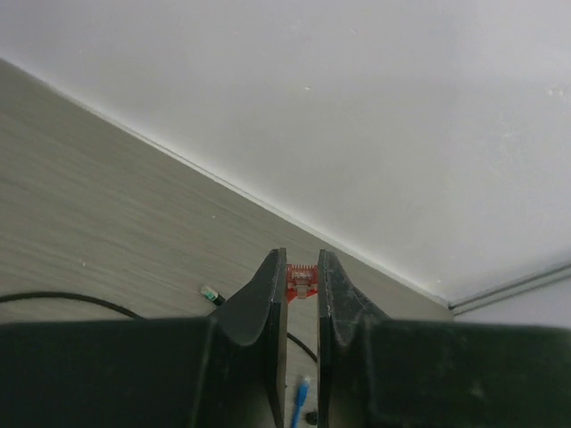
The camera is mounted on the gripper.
Give the depth of the spot at 164,401 relative to the camera. [m] A rough figure will do. Format: JSON
Answer:
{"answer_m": 0.03}
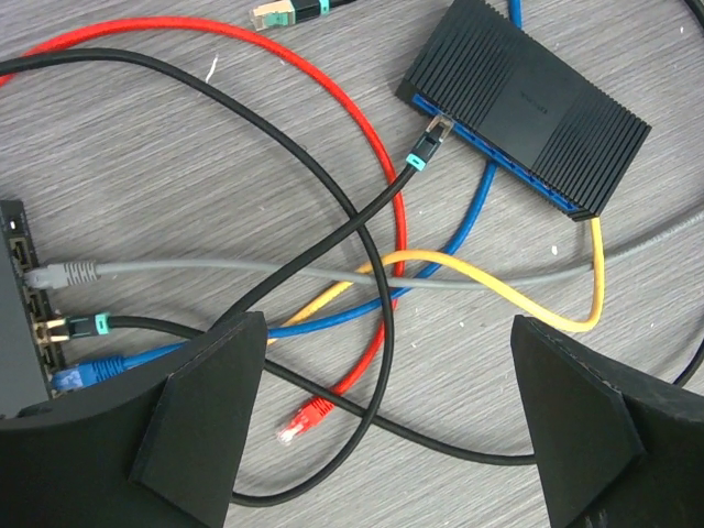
Give the depth of the spot at 651,61 relative to the camera. [m] A rough figure will do. Format: JSON
Answer:
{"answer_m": 0.30}
